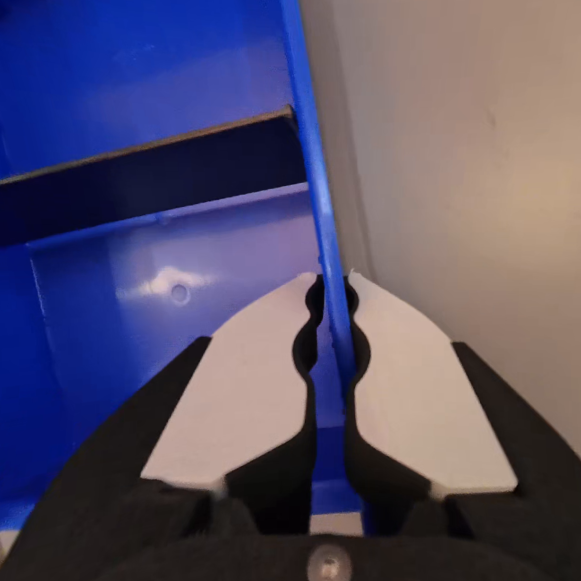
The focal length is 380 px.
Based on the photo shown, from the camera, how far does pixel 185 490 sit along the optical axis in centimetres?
6.3

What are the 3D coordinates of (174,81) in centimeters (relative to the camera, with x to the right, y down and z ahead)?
(-5.9, -11.0, 21.7)

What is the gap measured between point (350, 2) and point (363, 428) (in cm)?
20.9

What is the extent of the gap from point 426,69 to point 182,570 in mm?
214

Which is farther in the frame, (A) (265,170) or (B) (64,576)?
(A) (265,170)

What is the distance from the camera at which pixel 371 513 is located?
0.390 ft

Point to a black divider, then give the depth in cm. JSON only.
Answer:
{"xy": [92, 183], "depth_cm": 16.4}

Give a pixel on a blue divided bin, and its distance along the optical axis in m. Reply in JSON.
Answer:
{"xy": [136, 57], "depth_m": 0.221}

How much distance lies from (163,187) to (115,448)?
0.131 metres

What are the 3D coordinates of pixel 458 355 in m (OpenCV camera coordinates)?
(0.041, 0.016, 0.086)

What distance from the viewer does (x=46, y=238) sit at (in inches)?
9.53

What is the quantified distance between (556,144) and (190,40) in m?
0.193

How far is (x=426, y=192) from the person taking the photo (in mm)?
188

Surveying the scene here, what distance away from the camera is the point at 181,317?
222 millimetres

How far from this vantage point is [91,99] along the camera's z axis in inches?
9.00

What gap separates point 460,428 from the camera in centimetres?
6.8

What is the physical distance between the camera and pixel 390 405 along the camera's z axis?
7.4cm

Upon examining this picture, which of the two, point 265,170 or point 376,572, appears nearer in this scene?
point 376,572
